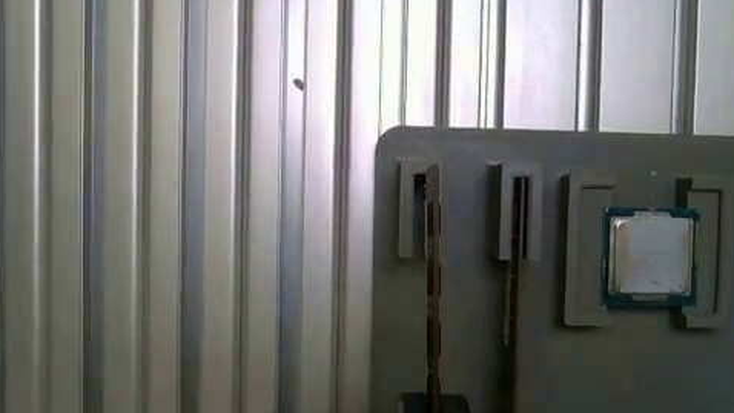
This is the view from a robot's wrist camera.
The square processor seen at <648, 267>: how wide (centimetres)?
About 3.4 cm, judging by the image.
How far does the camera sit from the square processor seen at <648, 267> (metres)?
The depth is 0.228 m.
